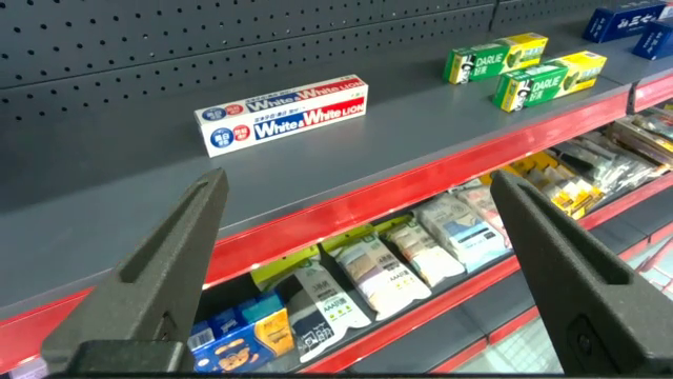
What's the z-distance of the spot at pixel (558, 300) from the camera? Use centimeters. 9.1 centimeters
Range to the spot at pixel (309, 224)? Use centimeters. 35.5 centimeters
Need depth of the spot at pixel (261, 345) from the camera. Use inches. 23.6 inches
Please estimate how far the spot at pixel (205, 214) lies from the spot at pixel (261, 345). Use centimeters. 56.1 centimeters
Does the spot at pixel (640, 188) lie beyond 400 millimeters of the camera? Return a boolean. true
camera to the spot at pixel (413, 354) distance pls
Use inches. 42.2 inches
